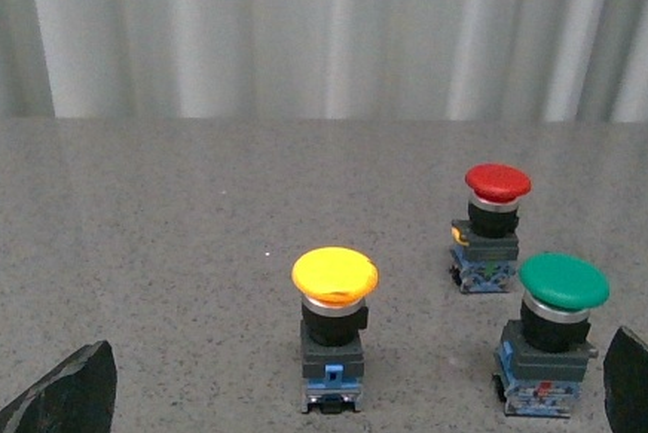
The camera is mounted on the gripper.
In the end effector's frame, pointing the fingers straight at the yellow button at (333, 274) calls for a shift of 0.7 cm right and 8.2 cm down.
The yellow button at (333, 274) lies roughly 16.3 cm from the fingertips.
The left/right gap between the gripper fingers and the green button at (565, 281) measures 10.5 cm right.
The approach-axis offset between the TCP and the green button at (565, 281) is 12.8 cm.
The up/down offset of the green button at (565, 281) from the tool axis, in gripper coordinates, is 7.8 cm down.
